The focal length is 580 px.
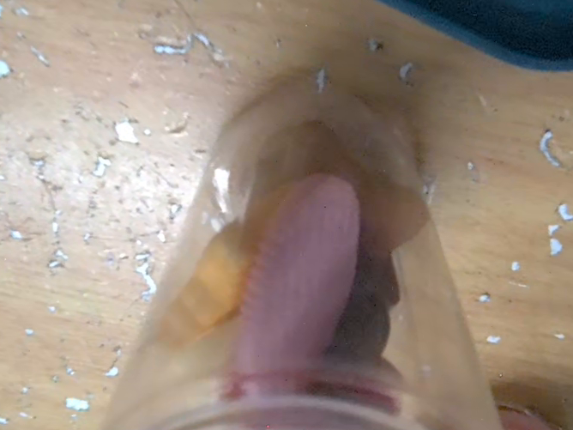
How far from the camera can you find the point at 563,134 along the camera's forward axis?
16.0 cm

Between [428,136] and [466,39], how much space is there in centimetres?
3.1

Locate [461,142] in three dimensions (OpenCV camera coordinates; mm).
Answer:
(50, -19, 162)

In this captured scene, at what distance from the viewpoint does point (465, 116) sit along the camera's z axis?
15.9cm

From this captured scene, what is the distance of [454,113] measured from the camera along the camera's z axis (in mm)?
159

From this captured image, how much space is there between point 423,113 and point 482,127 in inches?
0.67

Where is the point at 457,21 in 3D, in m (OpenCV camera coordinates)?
(0.042, -0.044, 0.141)

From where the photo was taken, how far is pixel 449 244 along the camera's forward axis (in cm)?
17.5

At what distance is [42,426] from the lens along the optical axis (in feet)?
0.715

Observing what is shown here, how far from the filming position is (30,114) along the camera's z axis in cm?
16.5

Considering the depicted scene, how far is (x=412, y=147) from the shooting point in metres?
0.164

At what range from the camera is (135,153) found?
0.552 feet

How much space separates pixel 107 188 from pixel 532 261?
0.131 metres

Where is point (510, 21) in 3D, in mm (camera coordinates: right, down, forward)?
(56, -45, 144)

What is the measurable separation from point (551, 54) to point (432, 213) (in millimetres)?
51

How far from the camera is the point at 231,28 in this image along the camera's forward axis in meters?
0.152
